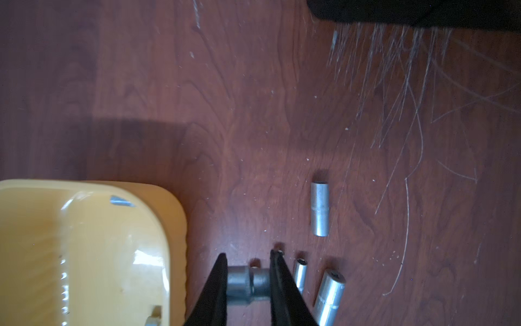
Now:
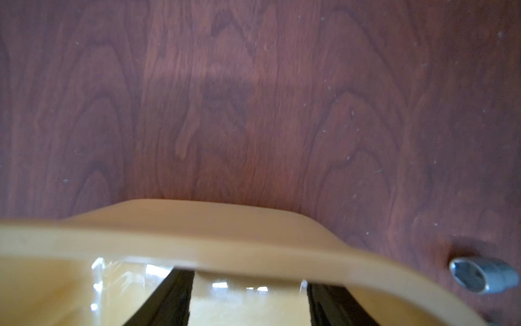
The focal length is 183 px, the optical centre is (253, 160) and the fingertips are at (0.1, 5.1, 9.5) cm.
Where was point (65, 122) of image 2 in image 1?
[55, 141]
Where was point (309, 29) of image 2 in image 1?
[172, 92]
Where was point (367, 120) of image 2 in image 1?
[204, 138]
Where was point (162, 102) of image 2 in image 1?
[102, 130]
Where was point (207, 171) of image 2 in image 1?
[125, 164]
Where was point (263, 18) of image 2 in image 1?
[149, 87]
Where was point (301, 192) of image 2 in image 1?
[172, 175]
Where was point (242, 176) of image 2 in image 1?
[142, 167]
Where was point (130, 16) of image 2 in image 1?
[86, 89]
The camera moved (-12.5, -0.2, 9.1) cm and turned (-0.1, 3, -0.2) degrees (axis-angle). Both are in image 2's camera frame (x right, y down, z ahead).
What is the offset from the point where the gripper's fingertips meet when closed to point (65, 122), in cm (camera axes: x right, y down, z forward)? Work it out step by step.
Same point in image 1: (55, 141)
Lens distortion: small
Corrected for the turn = (55, 141) rotated by (0.1, -3, 0.2) degrees = (33, 139)
Disparity in x = 33 - 65 = -32 px
Pixels from centre = 33 - 253 = -220 px
Depth = (focal length * move right - pixels from centre * move ahead) / disparity = (183 * (-12.5) - (-220) * 9.1) / (-32) = (-2287.5 - (-2002)) / (-32) = -285.5 / (-32) = 8.9 cm
Right of the camera = (x - centre x) * depth / focal length = (65 - 253) * 8.9 / 183 = -9.1 cm
Down from the camera = (y - centre y) * depth / focal length = (122 - 160) * 8.9 / 183 = -1.8 cm
Offset = (right, down, depth) - fingertips = (-9.1, -1.8, 8.9) - (0.1, 5.1, 9.5) = (-9.2, -6.9, -0.6) cm
Would the fingertips close on that exact spot? no
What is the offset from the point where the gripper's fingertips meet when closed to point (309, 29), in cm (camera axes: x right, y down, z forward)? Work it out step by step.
Same point in image 1: (172, 92)
Lens distortion: small
Corrected for the turn = (172, 92) rotated by (0.1, -3, 0.2) degrees = (160, 90)
Disparity in x = 160 - 309 = -149 px
Pixels from centre = 160 - 253 = -93 px
Depth = (focal length * move right - pixels from centre * move ahead) / disparity = (183 * (-12.5) - (-93) * 9.1) / (-149) = (-2287.5 - (-846.3)) / (-149) = -1441.2 / (-149) = 9.7 cm
Right of the camera: about 3.0 cm
Down from the camera: about -6.4 cm
Offset = (right, down, depth) - fingertips = (3.0, -6.4, 9.7) - (0.1, 5.1, 9.5) = (2.9, -11.5, 0.2) cm
Would the fingertips close on that exact spot? no
